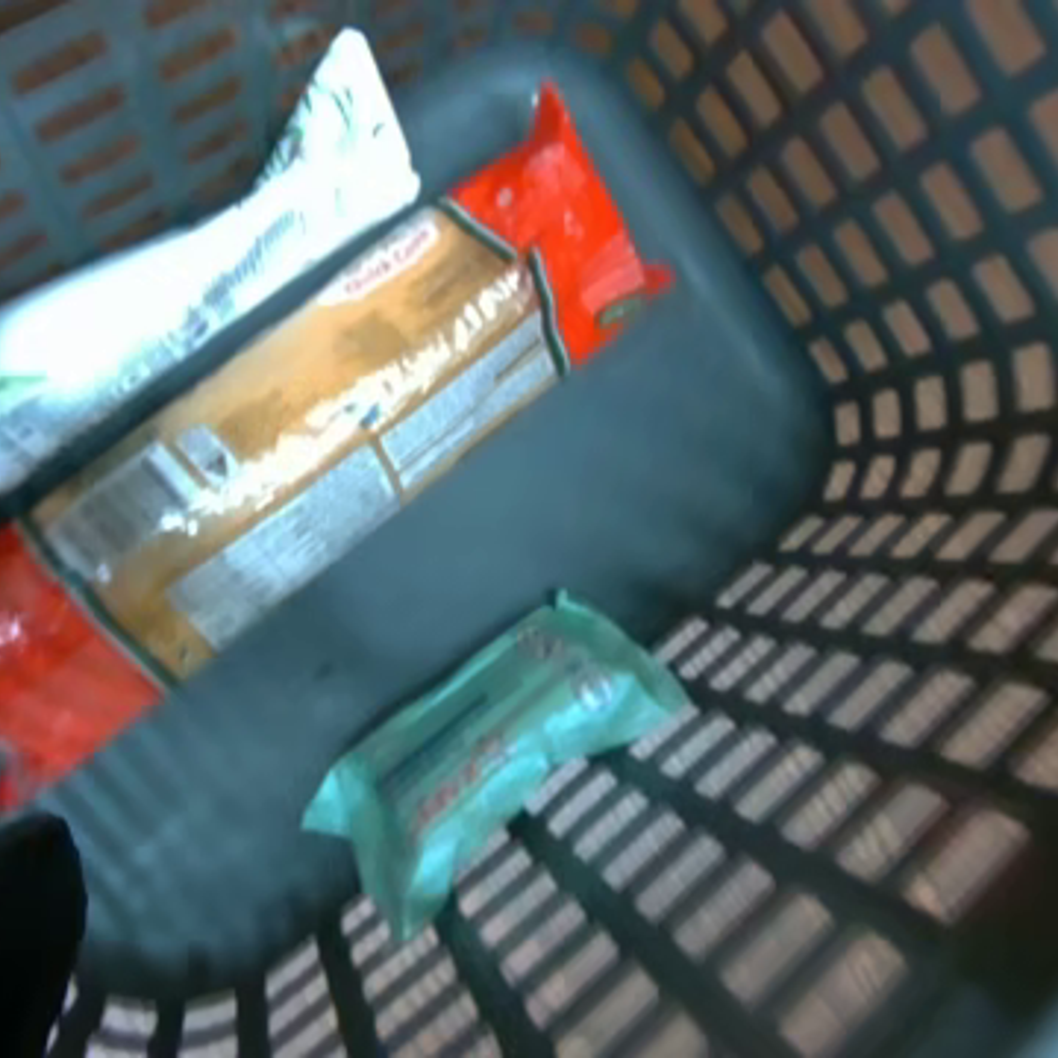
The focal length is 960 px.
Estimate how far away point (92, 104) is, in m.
0.25
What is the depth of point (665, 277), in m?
0.40
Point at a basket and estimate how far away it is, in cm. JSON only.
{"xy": [1012, 480], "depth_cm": 30.9}
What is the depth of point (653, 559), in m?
0.40
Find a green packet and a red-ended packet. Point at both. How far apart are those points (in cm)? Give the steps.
Green packet: at (559, 692), depth ≈ 32.1 cm
Red-ended packet: at (104, 598), depth ≈ 29.3 cm
Gap across the image ≈ 14.4 cm
Depth gap = 32.1 - 29.3 = 2.8 cm
Straight-line distance = √(gap across the image² + depth gap²) = √(14.4² + 2.8²) = 14.7 cm
